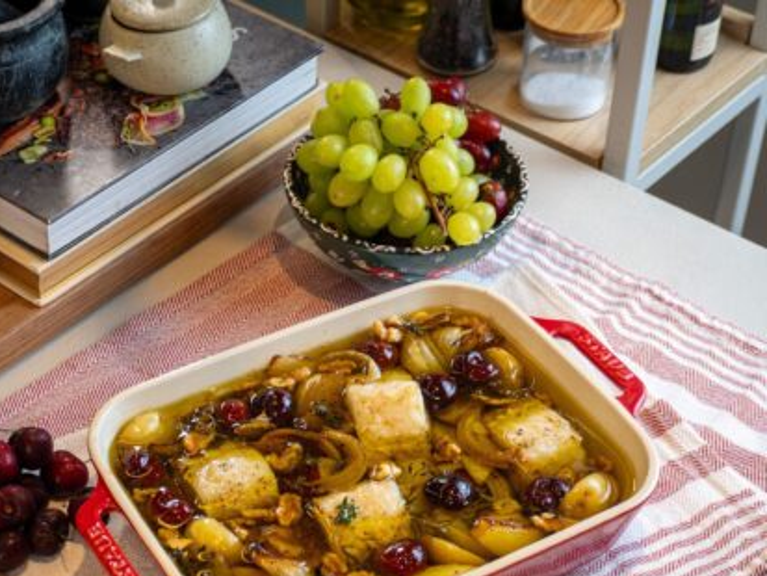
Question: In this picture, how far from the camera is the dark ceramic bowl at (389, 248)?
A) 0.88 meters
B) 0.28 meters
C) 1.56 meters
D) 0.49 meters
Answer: C) 1.56 meters

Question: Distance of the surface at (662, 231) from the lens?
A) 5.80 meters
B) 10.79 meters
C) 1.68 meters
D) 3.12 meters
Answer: C) 1.68 meters

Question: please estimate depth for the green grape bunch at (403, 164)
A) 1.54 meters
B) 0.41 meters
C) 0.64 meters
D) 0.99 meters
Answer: A) 1.54 meters

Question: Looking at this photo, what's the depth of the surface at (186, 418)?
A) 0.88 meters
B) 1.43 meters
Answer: B) 1.43 meters

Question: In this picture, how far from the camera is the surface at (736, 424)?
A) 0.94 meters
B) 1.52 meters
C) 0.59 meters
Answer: B) 1.52 meters

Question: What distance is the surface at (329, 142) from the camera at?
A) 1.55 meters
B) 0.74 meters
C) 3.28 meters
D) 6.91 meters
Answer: A) 1.55 meters

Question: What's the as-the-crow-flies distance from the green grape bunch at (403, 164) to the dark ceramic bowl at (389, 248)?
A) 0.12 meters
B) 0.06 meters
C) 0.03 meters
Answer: B) 0.06 meters

